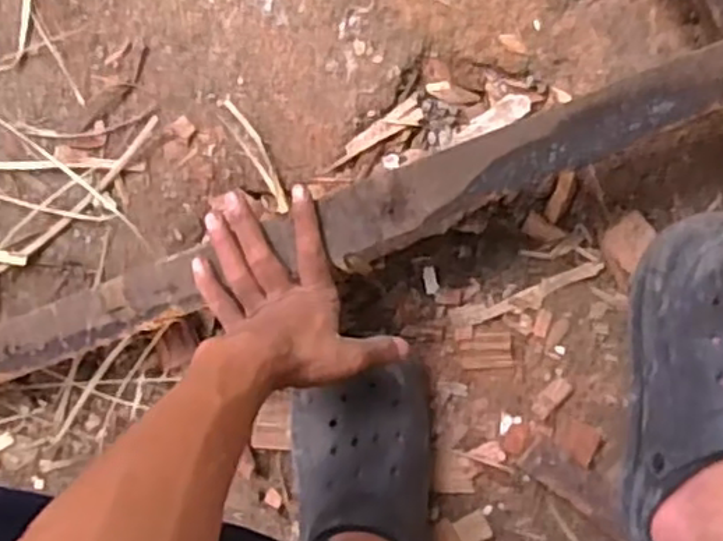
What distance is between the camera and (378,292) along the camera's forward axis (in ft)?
2.346

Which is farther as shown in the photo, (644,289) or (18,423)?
(18,423)

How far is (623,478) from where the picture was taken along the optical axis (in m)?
0.670

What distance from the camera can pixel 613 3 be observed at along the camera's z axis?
2.096ft

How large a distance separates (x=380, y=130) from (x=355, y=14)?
0.094 metres

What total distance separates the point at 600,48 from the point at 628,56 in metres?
0.022

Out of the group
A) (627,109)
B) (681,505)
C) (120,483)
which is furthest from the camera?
(681,505)

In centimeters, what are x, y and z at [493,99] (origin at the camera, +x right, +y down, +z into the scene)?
(10.6, -13.8, 66.4)

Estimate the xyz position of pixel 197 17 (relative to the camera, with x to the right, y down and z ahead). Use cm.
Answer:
(-13.5, -20.8, 67.1)

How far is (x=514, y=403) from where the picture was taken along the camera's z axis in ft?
2.267

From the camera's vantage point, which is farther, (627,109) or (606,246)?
(606,246)

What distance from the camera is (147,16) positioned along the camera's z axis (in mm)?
677

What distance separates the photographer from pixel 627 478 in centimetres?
64.7

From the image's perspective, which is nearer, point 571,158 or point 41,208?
point 571,158

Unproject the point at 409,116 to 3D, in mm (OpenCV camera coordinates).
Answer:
(39, -125, 669)

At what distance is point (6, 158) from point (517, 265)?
447 mm

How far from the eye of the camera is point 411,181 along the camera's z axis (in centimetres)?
56.4

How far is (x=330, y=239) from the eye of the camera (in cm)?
57.7

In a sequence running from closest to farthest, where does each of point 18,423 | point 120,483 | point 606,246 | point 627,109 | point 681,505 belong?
point 120,483
point 627,109
point 681,505
point 606,246
point 18,423

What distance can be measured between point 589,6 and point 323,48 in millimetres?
211

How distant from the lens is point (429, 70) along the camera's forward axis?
665 mm

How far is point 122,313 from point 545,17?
15.58 inches

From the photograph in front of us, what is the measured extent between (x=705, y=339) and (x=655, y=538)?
0.156 meters
